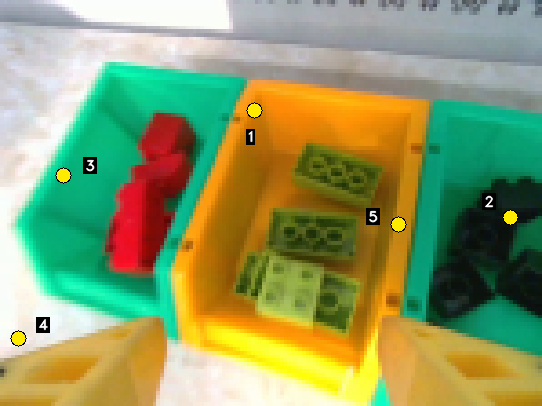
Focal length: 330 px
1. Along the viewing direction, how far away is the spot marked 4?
0.272 metres
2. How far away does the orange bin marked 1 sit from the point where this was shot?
0.225 metres
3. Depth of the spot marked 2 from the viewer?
0.221 metres
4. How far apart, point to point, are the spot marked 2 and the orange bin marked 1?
0.187 metres
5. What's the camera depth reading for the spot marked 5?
0.177 metres
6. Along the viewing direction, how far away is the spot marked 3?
0.234 metres
